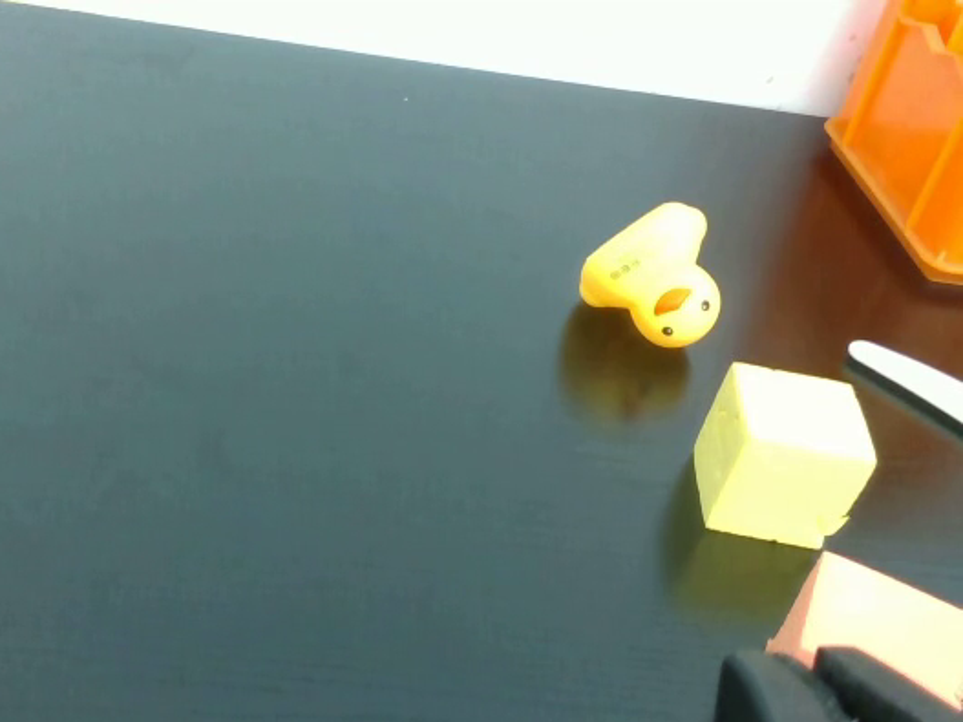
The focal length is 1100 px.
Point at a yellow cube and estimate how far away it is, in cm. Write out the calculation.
Location: (786, 461)
Edge pixels: (696, 440), (870, 473)
Apparent size = sqrt((870 - 696)^2 + (473 - 440)^2) = 177 px
Actual size ≈ 5.4 cm
Depth = focal length * actual size / apparent size = 1100 * 5.4 / 177 = 33.6 cm
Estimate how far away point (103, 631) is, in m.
0.270
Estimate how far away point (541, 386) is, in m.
0.376
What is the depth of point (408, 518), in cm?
31.6
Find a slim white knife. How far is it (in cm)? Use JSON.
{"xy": [923, 382], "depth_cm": 41.2}
